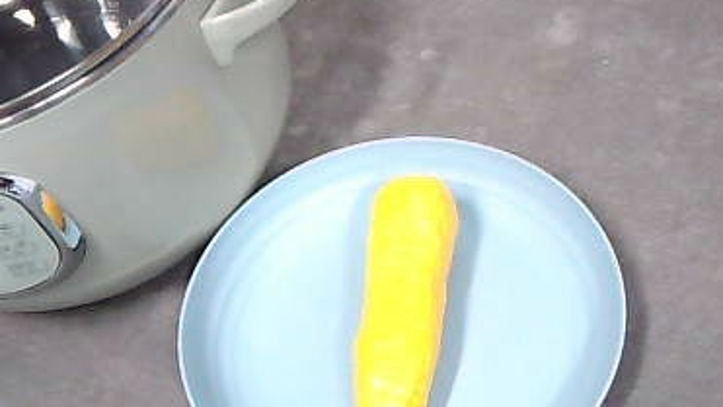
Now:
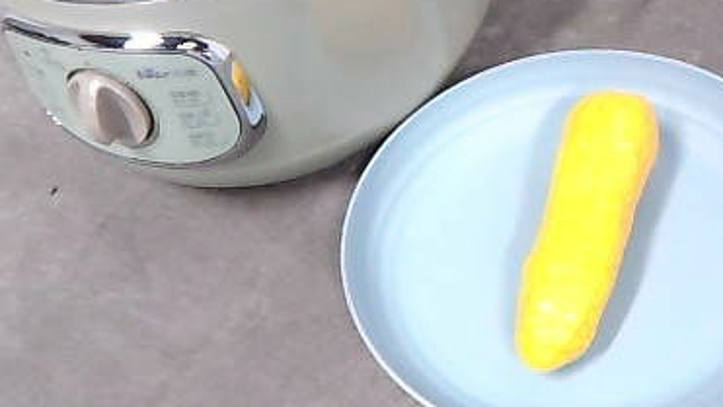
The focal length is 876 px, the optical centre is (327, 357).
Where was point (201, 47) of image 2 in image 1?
[7, 183]
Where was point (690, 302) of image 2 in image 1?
[510, 358]
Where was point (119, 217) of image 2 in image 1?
out of view
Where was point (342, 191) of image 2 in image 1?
[175, 297]
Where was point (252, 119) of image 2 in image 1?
[70, 243]
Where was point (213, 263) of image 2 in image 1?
[56, 386]
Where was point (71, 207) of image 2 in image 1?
out of view
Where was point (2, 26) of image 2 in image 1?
out of view
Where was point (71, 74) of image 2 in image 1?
out of view
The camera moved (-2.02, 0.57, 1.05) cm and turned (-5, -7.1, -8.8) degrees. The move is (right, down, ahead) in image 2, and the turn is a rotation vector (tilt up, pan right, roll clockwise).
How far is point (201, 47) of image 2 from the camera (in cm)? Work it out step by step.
In image 1: (7, 183)
Lens distortion: small
Without the rotation = (7, 183) rotated by (5, 7.1, 8.8) degrees = (154, 71)
Shift in x = 154 − 201 = -47 px
Pixels from centre = 154 − 327 = -173 px
Depth = (focal length × move right − pixels from centre × move ahead) / shift = (876 × (-2.02) − (-173) × 1.05) / (-47) = (-1769.52 − (-181.65)) / (-47) = -1587.87 / (-47) = 33.8 cm
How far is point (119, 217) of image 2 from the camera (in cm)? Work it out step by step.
In image 1: out of view, so can't triangulate
Estimated depth ≈ 46.2 cm
